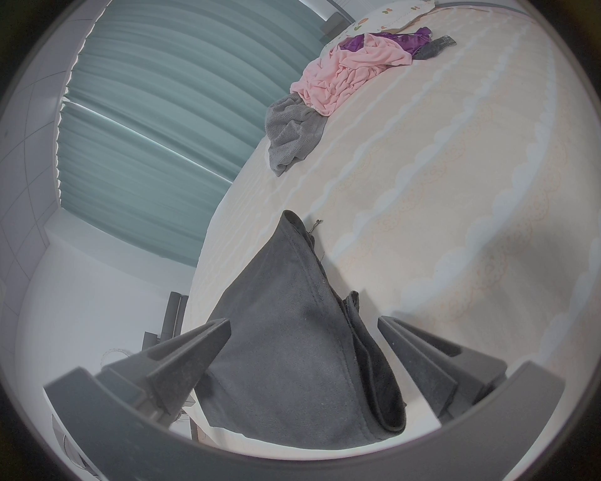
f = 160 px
I'd like the distance from the camera to the surface at (196, 137). No need to be exact.
Approximately 113 cm.
Estimate depth: the surface at (389, 100). No need to be exact.
Approximately 17 cm.
Which one's nearer, the surface at (332, 144) or the surface at (228, 280)?
The surface at (332, 144).
Is the surface at (290, 123) nearer to the camera than the surface at (154, 185), or the other way round?
The surface at (290, 123).
89 cm — is the surface at (219, 237) closer than that to the camera?
Yes.
